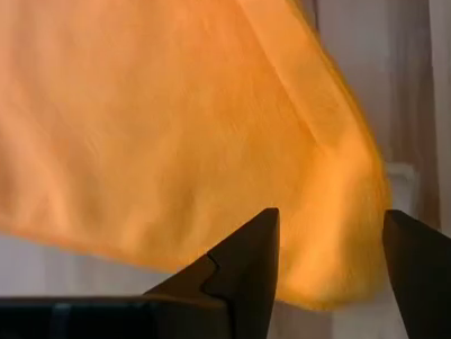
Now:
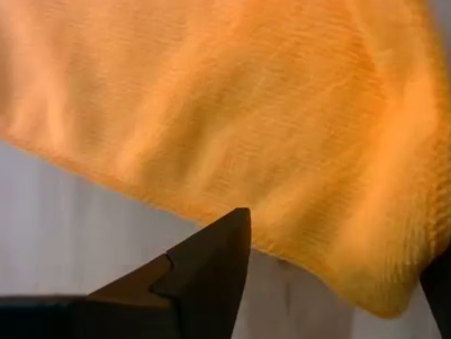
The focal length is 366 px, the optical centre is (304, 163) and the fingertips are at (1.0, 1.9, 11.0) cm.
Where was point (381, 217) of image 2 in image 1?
[341, 237]
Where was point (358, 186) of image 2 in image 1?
[319, 220]
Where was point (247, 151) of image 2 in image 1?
[230, 211]
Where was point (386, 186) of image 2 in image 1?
[342, 213]
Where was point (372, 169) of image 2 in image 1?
[332, 202]
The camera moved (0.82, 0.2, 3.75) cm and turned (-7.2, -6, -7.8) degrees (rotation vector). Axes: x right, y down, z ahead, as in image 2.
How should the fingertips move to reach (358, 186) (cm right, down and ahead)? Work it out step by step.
Same point in image 1: (319, 220)
Lens distortion: small
Corrected for the turn = (319, 220) rotated by (7.2, 6, 7.8) degrees = (352, 178)
Parallax in y = 178 − 186 = -8 px, too small to triangulate
Estimated depth ≈ 10.6 cm
Right of the camera = (x − centre x) × depth / focal length = (358 − 304) × 10.6 / 366 = 1.6 cm
Down from the camera = (y − centre y) × depth / focal length = (186 − 163) × 10.6 / 366 = 0.7 cm
From the fingertips = (right, down, depth) − fingertips = (1.6, 0.7, 10.6) − (1.0, 1.9, 11.0) = (0.6, -1.2, -0.4) cm
Between the fingers? maybe
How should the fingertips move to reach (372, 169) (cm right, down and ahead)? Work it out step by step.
Same point in image 1: (332, 202)
Lens distortion: small
Corrected for the turn = (332, 202) rotated by (7.2, 6, 7.8) degrees = (368, 162)
Parallax in y = 162 − 169 = -7 px, too small to triangulate
Estimated depth ≈ 10.3 cm
Right of the camera = (x − centre x) × depth / focal length = (372 − 304) × 10.3 / 366 = 1.9 cm
Down from the camera = (y − centre y) × depth / focal length = (169 − 163) × 10.3 / 366 = 0.2 cm
From the fingertips = (right, down, depth) − fingertips = (1.9, 0.2, 10.3) − (1.0, 1.9, 11.0) = (0.9, -1.7, -0.7) cm
Between the fingers? no
